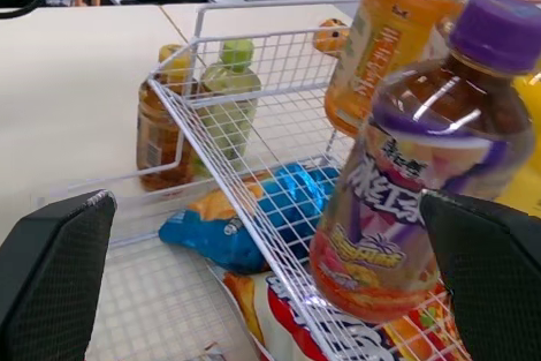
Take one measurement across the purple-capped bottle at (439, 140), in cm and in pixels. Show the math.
True span: about 14.8 cm
Edge pixels: (327, 297), (536, 7)
Apparent span = sqrt((536 - 327)^2 + (297 - 7)^2) = 357 px
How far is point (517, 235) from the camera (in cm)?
7.2
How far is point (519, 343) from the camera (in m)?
0.070
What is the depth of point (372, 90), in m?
0.307
